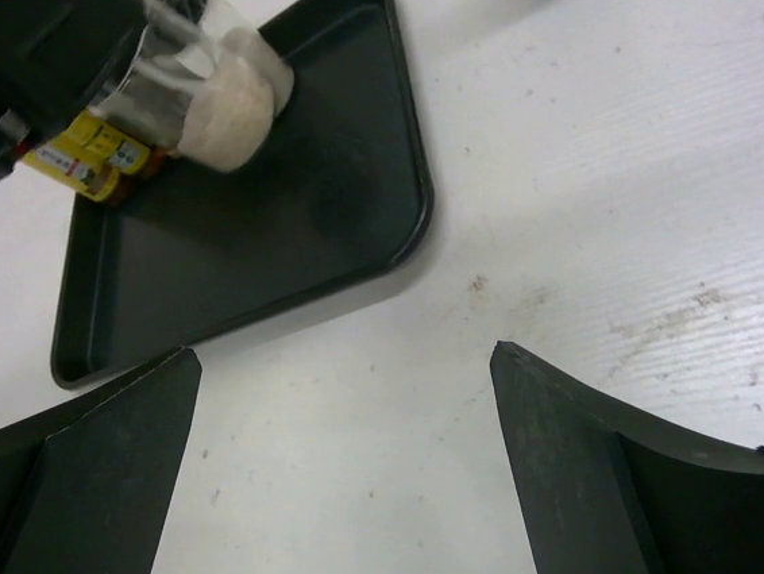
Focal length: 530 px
The gap between the jaw tips and the tray at (305, 216) is about 0.21 metres.
The along-axis distance from the fingertips to the held white bottle at (227, 101) works out to 0.18 metres.
